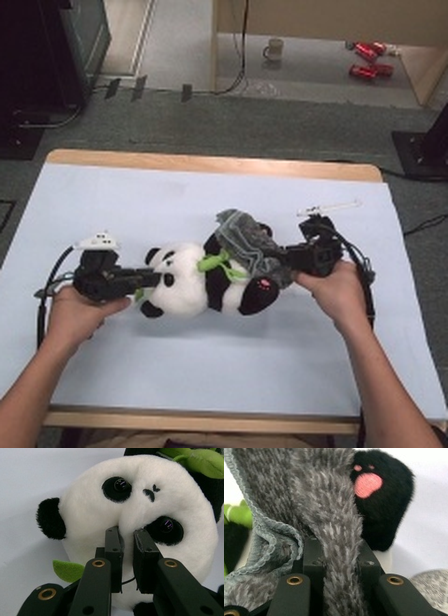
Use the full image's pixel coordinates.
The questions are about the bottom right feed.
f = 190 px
| sensor-to-spot at <297, 571> distance | 8.5 centimeters |
| sensor-to-cloth at <316, 486> distance | 9.3 centimeters |
| sensor-to-printed fabric label at <442, 586> distance | 16.3 centimeters |
| sensor-to-black paw at <377, 490> distance | 12.6 centimeters |
| sensor-to-spot at <377, 578> distance | 7.8 centimeters |
| sensor-to-spot at <335, 560> distance | 8.0 centimeters |
| camera depth of the spot at <297, 490> | 9.5 centimeters |
